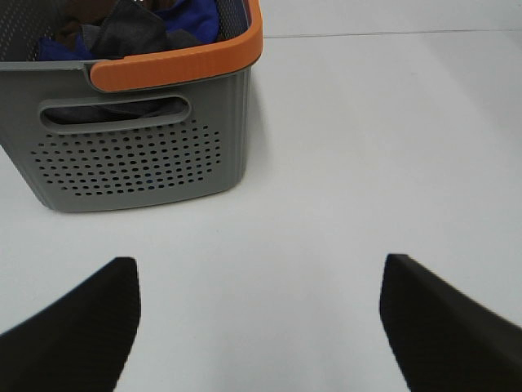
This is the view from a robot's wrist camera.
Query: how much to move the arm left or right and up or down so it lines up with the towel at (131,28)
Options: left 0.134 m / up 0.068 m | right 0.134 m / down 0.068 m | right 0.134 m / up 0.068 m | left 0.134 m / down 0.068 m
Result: left 0.134 m / up 0.068 m
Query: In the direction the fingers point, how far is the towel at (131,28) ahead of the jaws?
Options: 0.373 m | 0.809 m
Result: 0.373 m
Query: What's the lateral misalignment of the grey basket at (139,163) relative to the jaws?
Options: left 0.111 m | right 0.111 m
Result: left 0.111 m
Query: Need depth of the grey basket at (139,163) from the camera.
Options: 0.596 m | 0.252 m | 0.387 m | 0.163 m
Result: 0.387 m
